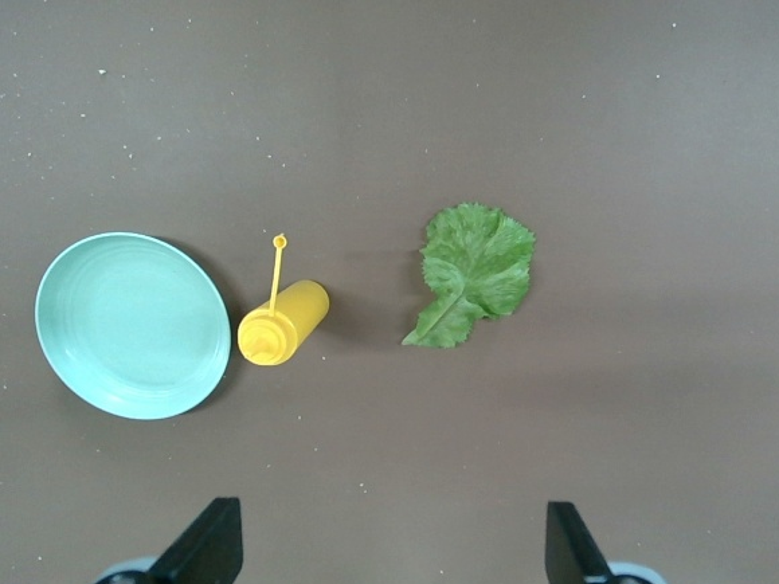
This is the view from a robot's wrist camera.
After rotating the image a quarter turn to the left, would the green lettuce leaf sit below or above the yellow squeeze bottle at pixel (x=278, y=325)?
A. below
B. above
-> B.
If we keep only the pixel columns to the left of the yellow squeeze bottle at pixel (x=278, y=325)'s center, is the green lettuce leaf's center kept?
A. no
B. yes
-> A.
